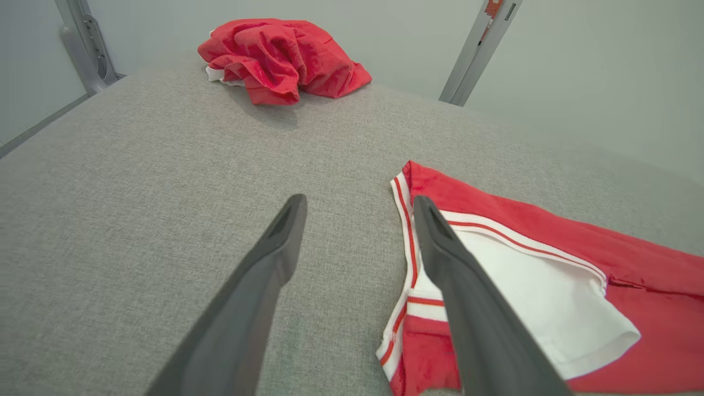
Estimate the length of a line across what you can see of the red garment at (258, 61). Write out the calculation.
True span: about 17.2 cm
Endpoints: (207, 61), (353, 61)
Apparent span = 353 - 207 = 146 px
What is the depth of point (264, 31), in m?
0.254
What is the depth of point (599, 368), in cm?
16.4
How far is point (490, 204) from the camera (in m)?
0.249
